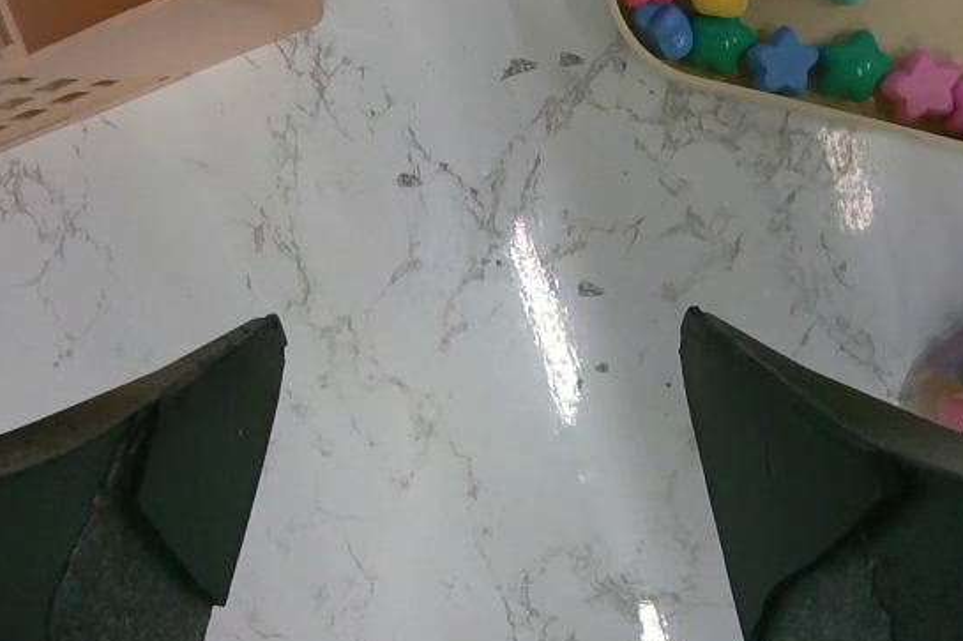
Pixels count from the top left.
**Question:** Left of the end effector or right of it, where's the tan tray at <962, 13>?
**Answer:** right

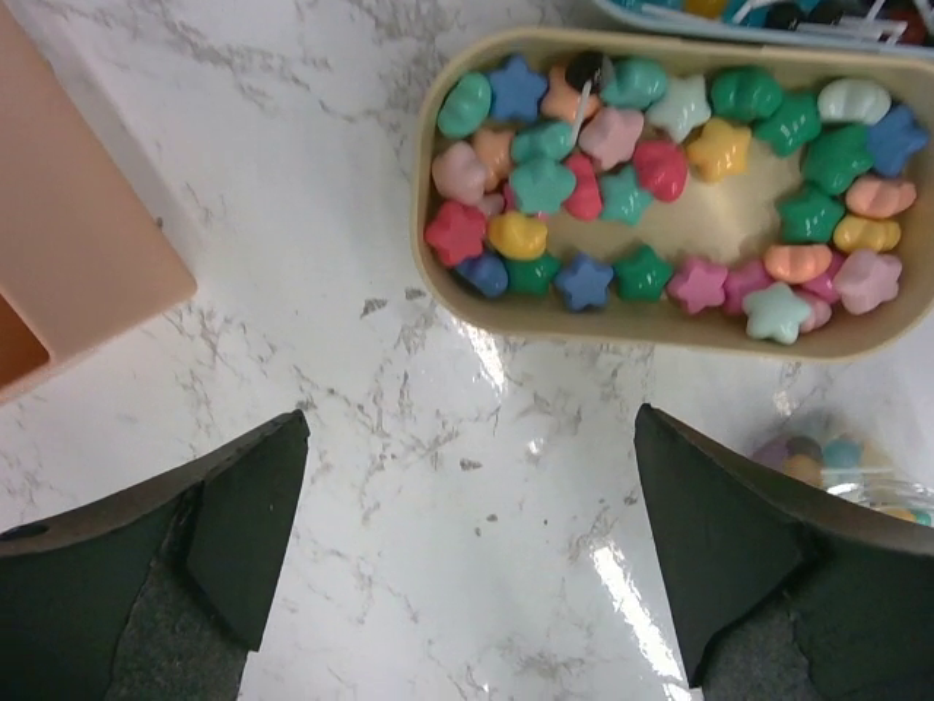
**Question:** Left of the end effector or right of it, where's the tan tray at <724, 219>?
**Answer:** right

